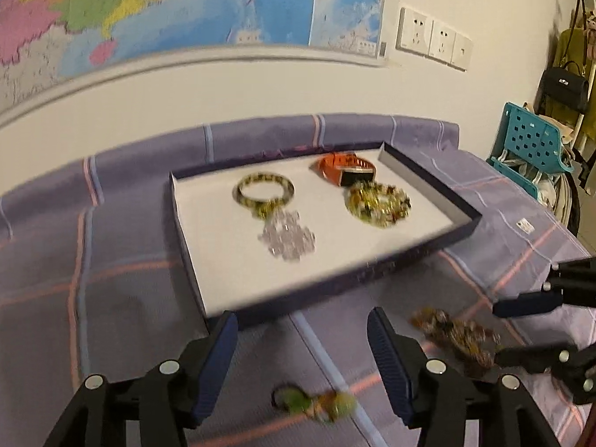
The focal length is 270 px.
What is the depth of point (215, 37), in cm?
25.1
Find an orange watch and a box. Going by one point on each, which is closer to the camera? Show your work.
Orange watch: at (342, 170), depth ≈ 29.8 cm
Box: at (234, 274), depth ≈ 20.8 cm
Comparison: 20.8 < 29.8
Closer to the camera: box
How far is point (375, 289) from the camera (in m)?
0.211
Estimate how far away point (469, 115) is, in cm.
57.0
